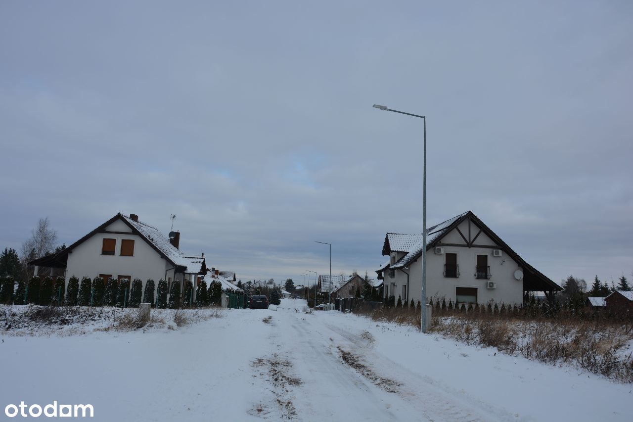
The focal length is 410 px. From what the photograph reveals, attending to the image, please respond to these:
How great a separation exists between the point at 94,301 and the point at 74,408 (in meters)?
23.2

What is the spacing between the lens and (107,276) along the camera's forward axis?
3142 cm

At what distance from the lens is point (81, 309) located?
60.4 feet

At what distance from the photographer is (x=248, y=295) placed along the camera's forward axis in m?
72.4

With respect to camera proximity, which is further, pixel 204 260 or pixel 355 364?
pixel 204 260

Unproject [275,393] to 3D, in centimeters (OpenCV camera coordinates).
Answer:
(-71, 317, 716)

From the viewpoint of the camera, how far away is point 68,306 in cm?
1852

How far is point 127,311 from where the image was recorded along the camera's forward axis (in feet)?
59.6

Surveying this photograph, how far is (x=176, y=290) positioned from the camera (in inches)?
1172

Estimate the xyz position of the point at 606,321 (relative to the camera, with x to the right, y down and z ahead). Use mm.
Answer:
(10493, 3997, 14875)

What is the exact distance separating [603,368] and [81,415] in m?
9.34

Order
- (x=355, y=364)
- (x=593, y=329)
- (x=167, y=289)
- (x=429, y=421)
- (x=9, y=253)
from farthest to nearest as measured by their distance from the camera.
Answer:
(x=9, y=253) > (x=167, y=289) > (x=593, y=329) > (x=355, y=364) > (x=429, y=421)

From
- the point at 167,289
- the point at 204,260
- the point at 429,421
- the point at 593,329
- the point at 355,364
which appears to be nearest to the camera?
the point at 429,421

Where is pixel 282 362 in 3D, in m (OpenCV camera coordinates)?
(-0.85, 3.76, 10.20)

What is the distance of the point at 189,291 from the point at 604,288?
73344 mm

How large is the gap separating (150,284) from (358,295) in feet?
79.9

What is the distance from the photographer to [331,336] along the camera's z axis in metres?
16.7

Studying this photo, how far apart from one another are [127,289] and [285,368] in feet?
68.1

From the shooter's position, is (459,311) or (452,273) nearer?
(459,311)

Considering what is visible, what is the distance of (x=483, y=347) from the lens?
38.7 feet

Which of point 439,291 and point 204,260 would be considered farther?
point 204,260

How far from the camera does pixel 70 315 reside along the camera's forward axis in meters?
15.8

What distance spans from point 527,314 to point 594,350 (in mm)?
11187
